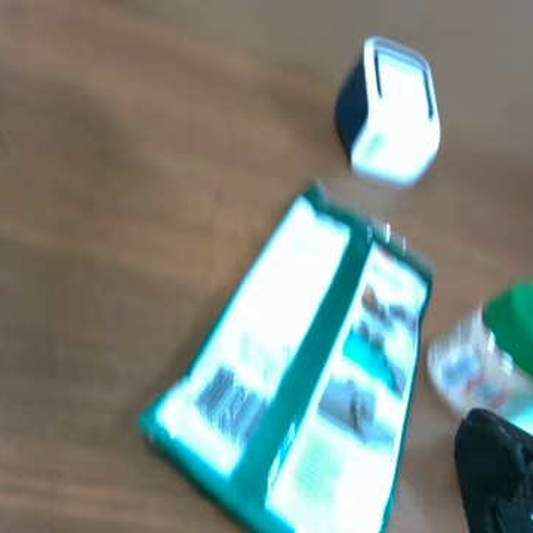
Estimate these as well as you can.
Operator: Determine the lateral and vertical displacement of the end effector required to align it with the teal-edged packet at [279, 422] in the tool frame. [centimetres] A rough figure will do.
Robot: It's 4 cm to the right and 12 cm down.
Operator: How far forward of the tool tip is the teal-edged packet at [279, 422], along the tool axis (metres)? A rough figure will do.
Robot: About 0.13 m along the axis.
